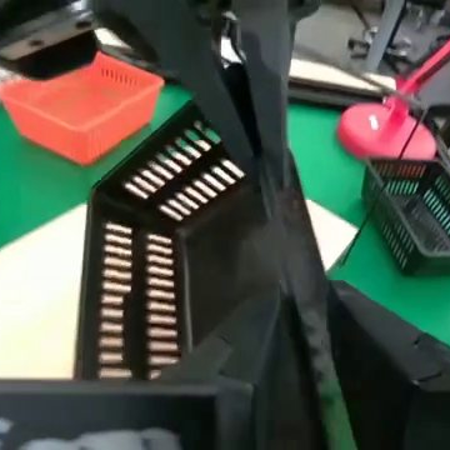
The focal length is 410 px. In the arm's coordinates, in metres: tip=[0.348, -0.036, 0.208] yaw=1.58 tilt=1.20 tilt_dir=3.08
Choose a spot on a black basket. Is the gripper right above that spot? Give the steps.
Black basket: pixel (443, 239)
Spot straight below the gripper: (302, 295)
Error right in the image ≈ 0.240 m
Error up in the image ≈ 0.275 m
Image right, in the arm's axes = (cos(yaw), sin(yaw)) = (cos(1.58), sin(1.58)) = (-0.009, 1.000)
Image up, in the arm's axes = (-sin(yaw), cos(yaw)) = (-1.000, -0.009)
Move = error right · image right + error up · image up = 0.240 · (-0.009, 1.000) + 0.275 · (-1.000, -0.009) = (-0.277, 0.238) m
Target = tip + move = (0.348, -0.036) + (-0.277, 0.238) = (0.071, 0.202) m
Distance to move = √((-0.277)² + 0.238²) = 0.365 m
Lined up (within 0.02 m)? 0.365 ≥ 0.02, so no
